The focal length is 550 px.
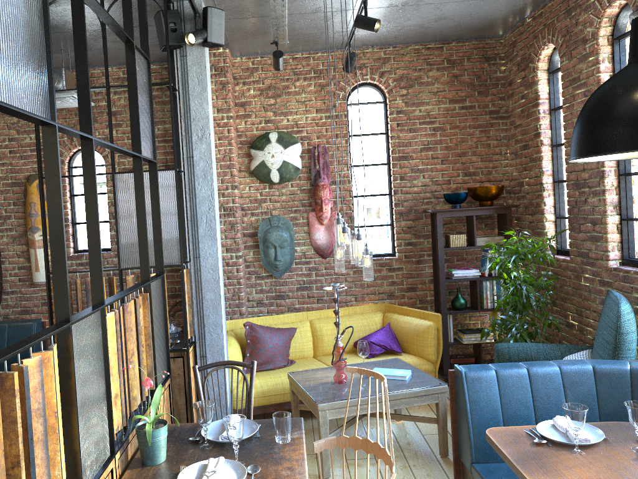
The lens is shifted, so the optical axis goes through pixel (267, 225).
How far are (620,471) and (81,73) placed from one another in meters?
2.61

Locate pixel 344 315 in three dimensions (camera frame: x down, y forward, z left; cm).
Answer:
(88, 541, -77)

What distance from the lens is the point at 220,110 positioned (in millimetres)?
5162

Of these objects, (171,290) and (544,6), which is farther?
(171,290)

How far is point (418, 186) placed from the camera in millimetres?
5472

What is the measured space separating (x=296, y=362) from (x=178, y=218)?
1.96 m

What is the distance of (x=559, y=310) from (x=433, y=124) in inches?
81.8

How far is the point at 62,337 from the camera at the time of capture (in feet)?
5.99

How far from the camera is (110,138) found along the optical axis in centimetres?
378

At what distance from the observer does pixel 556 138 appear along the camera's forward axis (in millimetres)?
4729

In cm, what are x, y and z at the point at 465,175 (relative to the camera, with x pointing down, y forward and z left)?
(-49, 545, -197)

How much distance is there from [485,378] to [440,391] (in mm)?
814

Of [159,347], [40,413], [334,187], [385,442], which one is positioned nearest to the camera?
[40,413]

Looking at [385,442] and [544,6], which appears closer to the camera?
[385,442]

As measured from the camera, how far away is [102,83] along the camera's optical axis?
5.56m

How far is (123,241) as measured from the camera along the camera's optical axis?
382 cm

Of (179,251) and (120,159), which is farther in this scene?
(120,159)

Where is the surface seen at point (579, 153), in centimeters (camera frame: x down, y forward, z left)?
(-24, 182, -104)

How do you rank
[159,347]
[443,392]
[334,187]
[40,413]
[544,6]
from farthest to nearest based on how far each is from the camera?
[334,187]
[544,6]
[443,392]
[159,347]
[40,413]

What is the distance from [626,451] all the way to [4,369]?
5.14 m

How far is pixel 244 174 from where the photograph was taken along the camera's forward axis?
5.53m

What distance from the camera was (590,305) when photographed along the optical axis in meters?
4.11

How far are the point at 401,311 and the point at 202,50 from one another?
3029 mm
